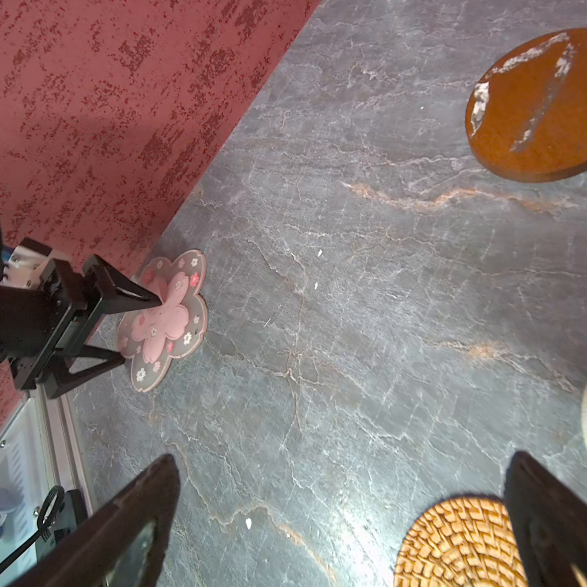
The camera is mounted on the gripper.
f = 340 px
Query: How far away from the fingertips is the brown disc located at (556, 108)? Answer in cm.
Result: About 25.9 cm
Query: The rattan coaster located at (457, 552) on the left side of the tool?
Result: No
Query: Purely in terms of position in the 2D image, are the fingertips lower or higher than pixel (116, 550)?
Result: Higher
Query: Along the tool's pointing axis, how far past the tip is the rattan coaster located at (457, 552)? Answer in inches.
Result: About 1.6 in
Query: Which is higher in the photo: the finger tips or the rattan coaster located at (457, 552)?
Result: The finger tips
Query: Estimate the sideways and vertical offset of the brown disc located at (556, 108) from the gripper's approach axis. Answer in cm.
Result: Right: 15.3 cm / up: 8.5 cm
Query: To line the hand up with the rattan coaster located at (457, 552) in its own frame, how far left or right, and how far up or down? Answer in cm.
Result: Right: 6.9 cm / down: 12.2 cm
